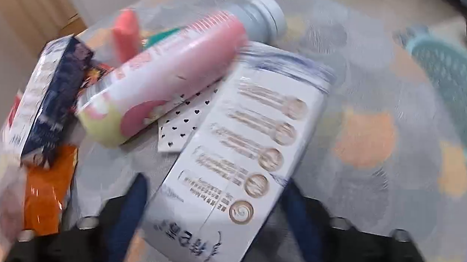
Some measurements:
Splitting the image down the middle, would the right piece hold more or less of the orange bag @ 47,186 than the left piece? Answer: less
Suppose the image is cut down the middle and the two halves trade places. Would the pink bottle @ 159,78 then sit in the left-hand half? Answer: no
